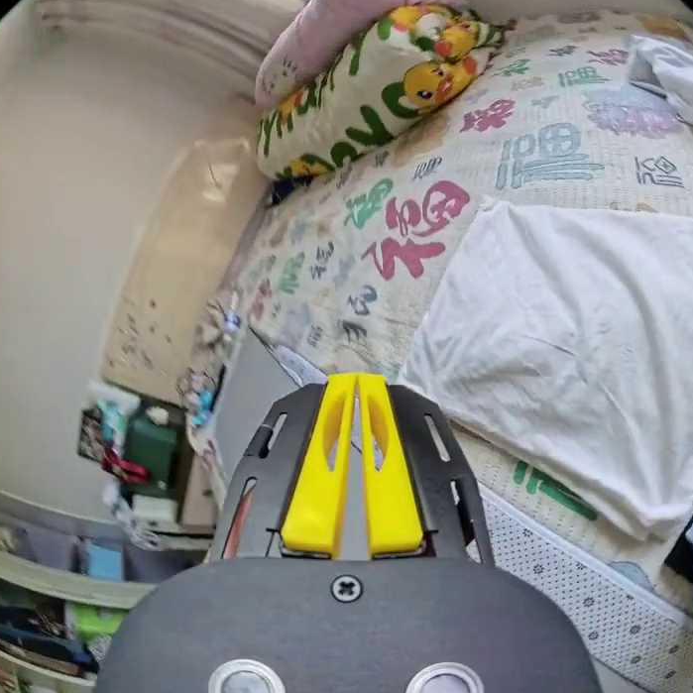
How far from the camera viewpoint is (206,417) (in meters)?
1.327

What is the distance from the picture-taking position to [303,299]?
0.846 meters

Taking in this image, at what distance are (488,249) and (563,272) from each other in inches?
4.94

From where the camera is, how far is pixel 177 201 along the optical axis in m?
1.525

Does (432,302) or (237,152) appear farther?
(237,152)

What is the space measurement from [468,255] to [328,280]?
436 millimetres

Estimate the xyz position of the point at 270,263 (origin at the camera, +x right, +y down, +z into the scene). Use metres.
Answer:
(-0.344, -0.379, 1.208)

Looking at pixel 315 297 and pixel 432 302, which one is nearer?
pixel 432 302

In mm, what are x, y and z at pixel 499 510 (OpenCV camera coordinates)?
(187, 196, 270)

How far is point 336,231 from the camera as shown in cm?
80.5

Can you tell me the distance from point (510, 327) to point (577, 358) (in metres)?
0.092

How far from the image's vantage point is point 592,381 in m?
0.225

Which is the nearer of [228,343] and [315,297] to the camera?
[315,297]

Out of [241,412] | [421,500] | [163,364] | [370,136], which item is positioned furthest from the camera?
[163,364]

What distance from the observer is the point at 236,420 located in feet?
3.263

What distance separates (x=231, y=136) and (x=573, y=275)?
7.217ft

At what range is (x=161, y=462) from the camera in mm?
1476

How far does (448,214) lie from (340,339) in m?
0.347

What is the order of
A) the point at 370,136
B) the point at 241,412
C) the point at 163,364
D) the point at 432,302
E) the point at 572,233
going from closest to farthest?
the point at 572,233, the point at 432,302, the point at 370,136, the point at 241,412, the point at 163,364

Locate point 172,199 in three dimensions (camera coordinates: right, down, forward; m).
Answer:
(-1.158, -0.997, 1.507)

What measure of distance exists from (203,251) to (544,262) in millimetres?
1860

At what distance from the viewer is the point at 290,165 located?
1106 millimetres

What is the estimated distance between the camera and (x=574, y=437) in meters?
0.229
